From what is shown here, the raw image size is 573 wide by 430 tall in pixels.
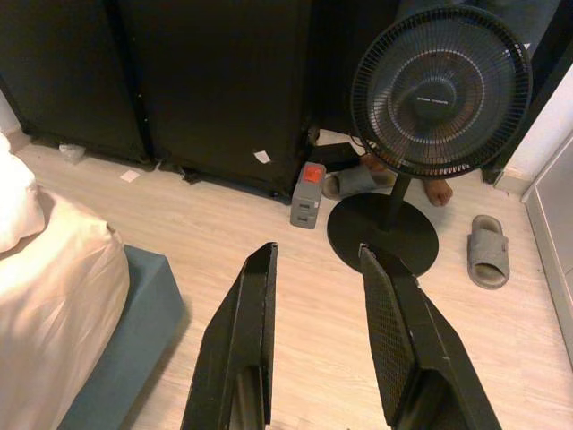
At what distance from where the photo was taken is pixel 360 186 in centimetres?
117.4

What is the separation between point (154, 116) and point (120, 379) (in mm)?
697

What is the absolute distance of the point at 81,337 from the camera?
0.45 metres

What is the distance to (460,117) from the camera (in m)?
0.74

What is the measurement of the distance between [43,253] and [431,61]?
2.372 feet

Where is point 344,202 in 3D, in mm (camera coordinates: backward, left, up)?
(-1143, -180, 27)

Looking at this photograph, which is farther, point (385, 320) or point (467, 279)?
point (467, 279)

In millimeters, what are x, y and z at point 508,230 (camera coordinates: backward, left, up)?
(-1131, -692, -60)

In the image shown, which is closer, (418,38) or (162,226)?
(418,38)

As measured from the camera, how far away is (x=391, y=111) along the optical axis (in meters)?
0.77

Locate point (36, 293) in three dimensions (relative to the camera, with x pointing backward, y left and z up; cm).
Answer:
(-38.5, 26.6, -8.7)

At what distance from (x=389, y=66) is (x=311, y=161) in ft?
1.68

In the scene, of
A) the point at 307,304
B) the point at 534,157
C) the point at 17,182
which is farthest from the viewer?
the point at 534,157

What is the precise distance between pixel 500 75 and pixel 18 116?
1360 mm

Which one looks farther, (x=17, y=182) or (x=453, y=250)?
(x=453, y=250)

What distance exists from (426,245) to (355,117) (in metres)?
0.46

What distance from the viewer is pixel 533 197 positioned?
1.18m

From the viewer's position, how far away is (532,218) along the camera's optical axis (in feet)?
3.78

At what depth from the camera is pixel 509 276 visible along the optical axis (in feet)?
3.32

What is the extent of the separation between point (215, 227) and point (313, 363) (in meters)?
0.47

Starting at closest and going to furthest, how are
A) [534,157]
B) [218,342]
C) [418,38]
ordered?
1. [218,342]
2. [418,38]
3. [534,157]

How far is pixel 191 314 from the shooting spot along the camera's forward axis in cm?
87.4

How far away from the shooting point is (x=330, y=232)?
1066 millimetres
